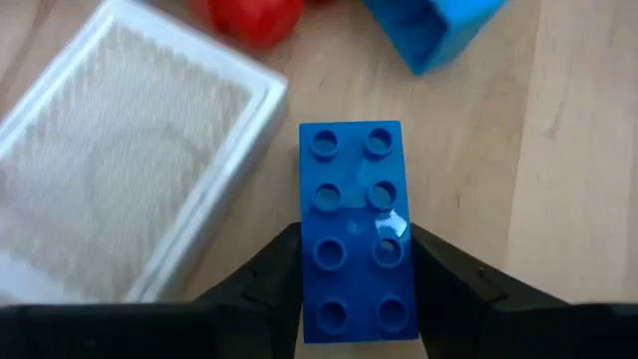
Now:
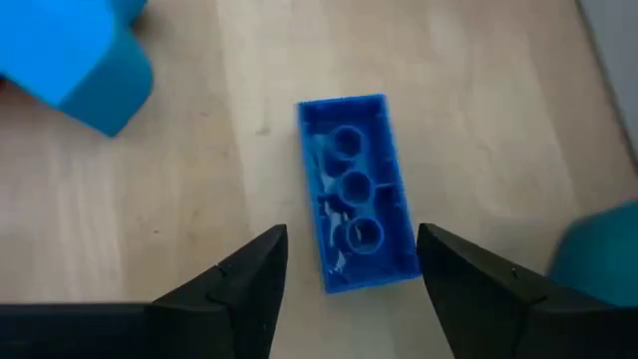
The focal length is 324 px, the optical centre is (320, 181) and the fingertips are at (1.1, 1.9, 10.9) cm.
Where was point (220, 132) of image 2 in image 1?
[511, 115]
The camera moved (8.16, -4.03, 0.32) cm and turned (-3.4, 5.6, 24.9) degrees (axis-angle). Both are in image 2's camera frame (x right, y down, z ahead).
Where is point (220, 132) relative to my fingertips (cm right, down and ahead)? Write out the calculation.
In image 1: (511, 115)
Lens distortion: small
Corrected for the turn = (511, 115) rotated by (3.4, -5.6, -24.9) degrees = (427, 32)
Shift in x = 427 − 220 = 207 px
Pixels from centre = 427 − 320 = 107 px
Depth = (focal length × move right − pixels from centre × move ahead) ÷ shift = (324 × 8.16 − 107 × 0.32) ÷ 207 = (2643.84 − 34.24) ÷ 207 = 2609.6 ÷ 207 = 12.6 cm
Right of the camera = (x − centre x) × depth ÷ focal length = (220 − 320) × 12.6 ÷ 324 = -3.9 cm
Down from the camera = (y − centre y) × depth ÷ focal length = (132 − 181) × 12.6 ÷ 324 = -1.9 cm
From the fingertips = (right, down, depth) − fingertips = (-3.9, -1.9, 12.6) − (1.1, 1.9, 10.9) = (-5.0, -3.8, 1.7) cm
Would the fingertips close on that exact spot? no
